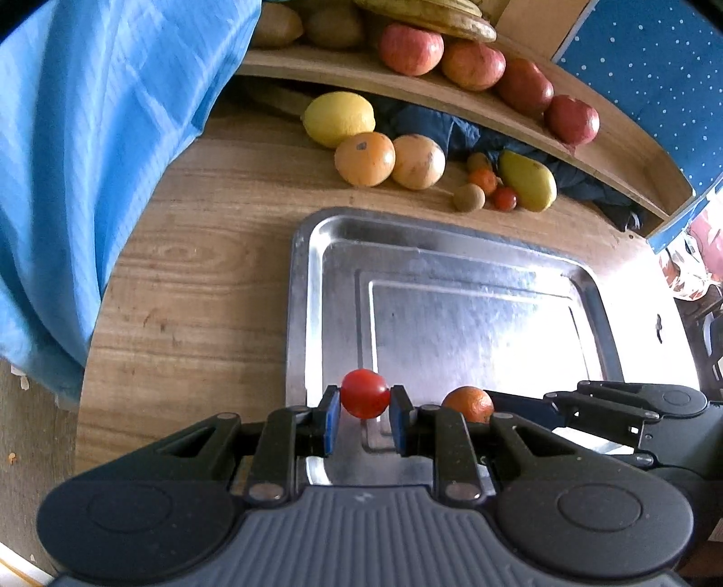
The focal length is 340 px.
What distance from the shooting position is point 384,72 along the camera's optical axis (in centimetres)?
25.6

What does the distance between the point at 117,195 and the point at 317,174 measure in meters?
0.162

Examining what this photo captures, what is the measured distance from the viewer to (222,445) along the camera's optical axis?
0.246ft

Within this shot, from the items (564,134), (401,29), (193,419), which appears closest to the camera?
(193,419)

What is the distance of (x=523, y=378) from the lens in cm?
22.9

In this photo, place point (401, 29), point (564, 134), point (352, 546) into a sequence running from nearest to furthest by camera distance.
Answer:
1. point (352, 546)
2. point (401, 29)
3. point (564, 134)

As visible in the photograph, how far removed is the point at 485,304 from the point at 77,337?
0.966ft

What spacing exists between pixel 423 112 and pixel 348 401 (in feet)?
0.877

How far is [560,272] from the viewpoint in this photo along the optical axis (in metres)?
0.291

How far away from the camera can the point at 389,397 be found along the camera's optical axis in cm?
13.9

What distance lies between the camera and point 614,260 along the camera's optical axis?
34.8cm

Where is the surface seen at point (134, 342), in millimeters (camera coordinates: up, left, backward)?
(-19, 138, -165)

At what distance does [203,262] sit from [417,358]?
0.507 ft

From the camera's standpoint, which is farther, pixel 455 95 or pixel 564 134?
pixel 564 134

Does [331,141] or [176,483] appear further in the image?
[331,141]

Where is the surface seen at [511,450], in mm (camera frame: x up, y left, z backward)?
(-35, -37, -73)

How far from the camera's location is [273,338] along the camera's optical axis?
0.193 meters

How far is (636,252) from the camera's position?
0.383 m

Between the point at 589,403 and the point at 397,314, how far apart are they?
134mm

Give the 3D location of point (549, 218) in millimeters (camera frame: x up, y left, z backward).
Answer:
(108, -215, -335)

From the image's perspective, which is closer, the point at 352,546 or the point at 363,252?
the point at 352,546

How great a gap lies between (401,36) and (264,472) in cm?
32.0

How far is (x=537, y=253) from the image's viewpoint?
0.275 meters
